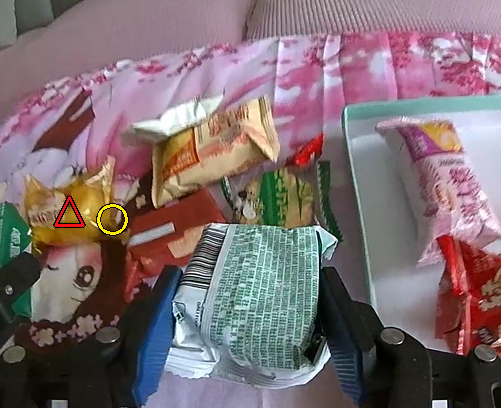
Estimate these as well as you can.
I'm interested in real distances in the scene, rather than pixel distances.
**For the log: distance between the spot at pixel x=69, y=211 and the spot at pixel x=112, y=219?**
around 3.5 cm

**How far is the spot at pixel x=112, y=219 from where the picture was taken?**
around 23.6 cm

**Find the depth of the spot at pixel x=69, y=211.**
around 21.3 cm

